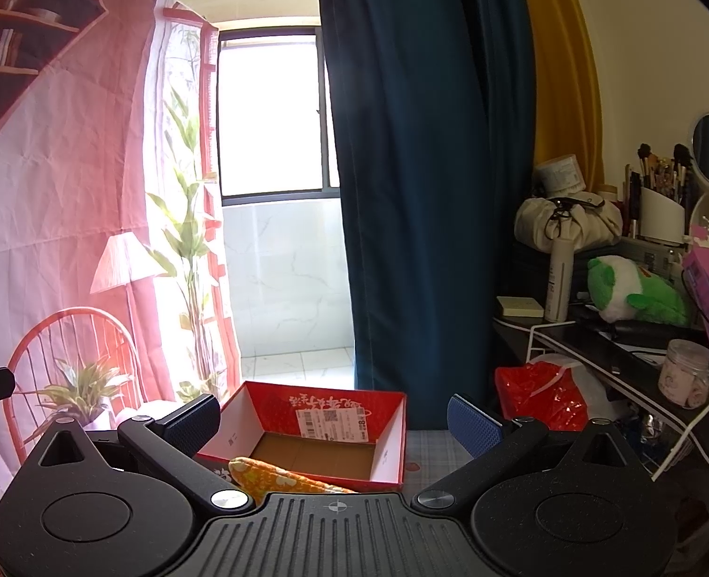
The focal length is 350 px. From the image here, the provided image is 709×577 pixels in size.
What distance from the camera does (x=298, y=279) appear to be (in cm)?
224.8

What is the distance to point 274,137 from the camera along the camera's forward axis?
6.986 ft

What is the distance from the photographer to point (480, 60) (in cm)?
57.8

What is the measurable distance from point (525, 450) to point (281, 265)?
7.228 ft

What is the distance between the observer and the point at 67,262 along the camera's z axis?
53.1cm

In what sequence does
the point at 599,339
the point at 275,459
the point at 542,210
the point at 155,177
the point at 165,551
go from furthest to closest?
the point at 155,177, the point at 542,210, the point at 275,459, the point at 599,339, the point at 165,551

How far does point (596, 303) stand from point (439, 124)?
1.330 ft

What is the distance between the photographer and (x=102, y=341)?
629 millimetres

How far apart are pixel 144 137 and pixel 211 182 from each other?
0.356 metres

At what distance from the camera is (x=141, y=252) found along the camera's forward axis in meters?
0.770

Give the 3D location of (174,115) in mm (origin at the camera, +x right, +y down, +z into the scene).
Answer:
(-518, -522, 848)

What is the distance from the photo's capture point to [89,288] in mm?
595

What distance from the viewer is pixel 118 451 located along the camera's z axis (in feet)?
0.224

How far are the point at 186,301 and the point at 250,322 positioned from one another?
130.8cm

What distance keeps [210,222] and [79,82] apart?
26.03 inches

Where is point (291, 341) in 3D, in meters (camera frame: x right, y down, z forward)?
(-0.424, 0.353, 2.326)

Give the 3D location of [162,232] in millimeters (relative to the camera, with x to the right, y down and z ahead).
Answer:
(-521, -161, 853)

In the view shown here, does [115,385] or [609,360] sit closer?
[609,360]

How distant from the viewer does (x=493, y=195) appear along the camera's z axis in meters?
0.555

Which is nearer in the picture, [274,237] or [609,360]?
[609,360]

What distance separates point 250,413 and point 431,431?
0.375m

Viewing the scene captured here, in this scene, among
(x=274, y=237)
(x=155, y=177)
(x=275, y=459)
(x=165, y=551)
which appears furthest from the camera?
(x=274, y=237)
